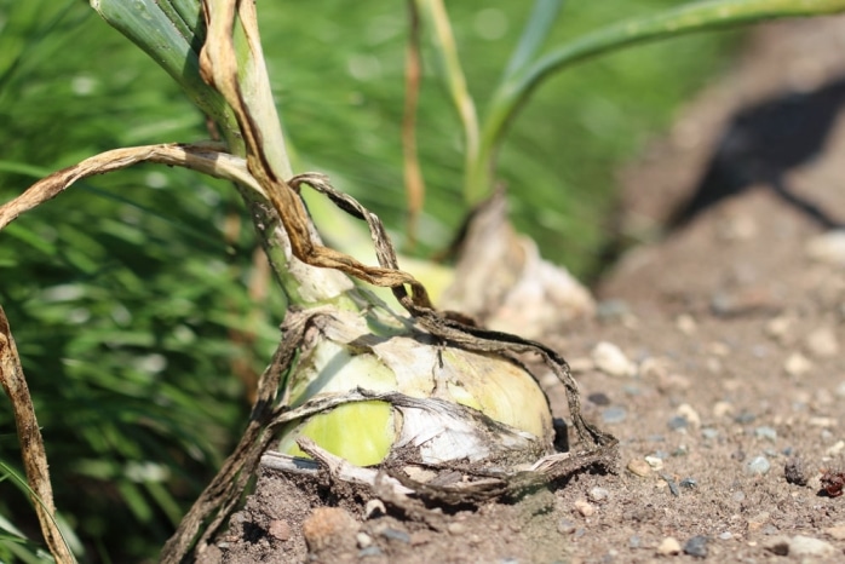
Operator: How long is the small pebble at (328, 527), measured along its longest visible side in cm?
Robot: 1.7 centimeters
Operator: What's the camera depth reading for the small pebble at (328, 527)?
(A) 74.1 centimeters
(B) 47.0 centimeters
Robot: (B) 47.0 centimeters
